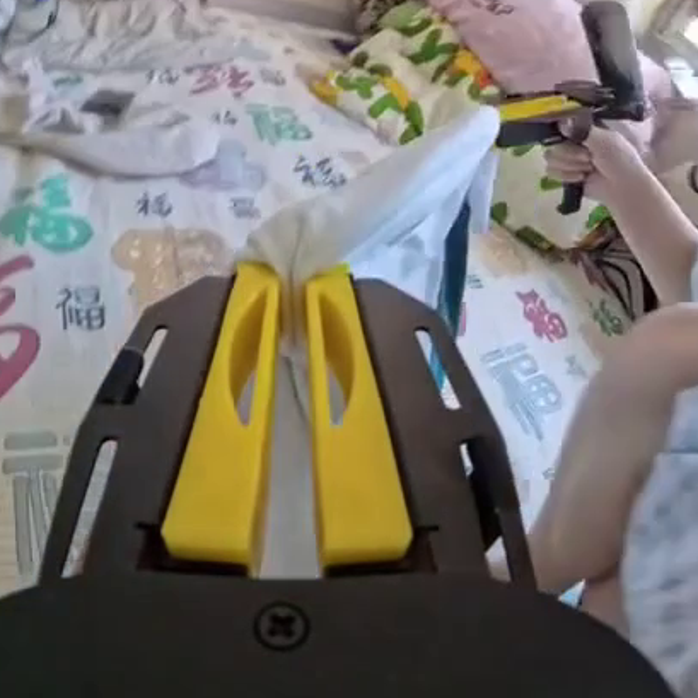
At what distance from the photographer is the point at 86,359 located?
0.474m

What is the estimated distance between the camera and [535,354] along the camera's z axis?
0.788 m

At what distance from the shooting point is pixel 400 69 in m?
1.107

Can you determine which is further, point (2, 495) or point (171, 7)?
point (171, 7)

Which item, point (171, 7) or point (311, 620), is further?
point (171, 7)

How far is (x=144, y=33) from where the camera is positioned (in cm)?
86.3

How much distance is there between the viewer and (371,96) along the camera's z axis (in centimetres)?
105.0

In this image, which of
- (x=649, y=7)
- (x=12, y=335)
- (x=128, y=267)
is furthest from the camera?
(x=649, y=7)

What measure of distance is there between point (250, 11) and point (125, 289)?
51.30 inches

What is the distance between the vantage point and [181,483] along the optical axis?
71mm

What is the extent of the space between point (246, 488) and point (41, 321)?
0.520 m

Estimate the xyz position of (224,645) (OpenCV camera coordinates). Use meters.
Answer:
(-0.013, 0.036, 0.050)

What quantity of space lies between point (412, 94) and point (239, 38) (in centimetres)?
51.6

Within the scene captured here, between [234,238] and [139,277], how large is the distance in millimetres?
164

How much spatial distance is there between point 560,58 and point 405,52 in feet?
1.405

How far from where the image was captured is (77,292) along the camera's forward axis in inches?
20.19

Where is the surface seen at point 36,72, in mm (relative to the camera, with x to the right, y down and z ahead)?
(-562, -477, 636)

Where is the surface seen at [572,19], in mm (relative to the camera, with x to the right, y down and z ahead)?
(613, -810, 968)

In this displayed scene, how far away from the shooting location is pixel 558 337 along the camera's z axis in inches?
33.59

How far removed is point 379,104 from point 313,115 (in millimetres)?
181

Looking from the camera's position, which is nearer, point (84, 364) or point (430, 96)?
point (84, 364)

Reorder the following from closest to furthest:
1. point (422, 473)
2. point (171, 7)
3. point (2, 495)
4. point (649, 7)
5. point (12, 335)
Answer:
1. point (422, 473)
2. point (2, 495)
3. point (12, 335)
4. point (171, 7)
5. point (649, 7)

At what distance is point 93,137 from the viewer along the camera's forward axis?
1.999ft
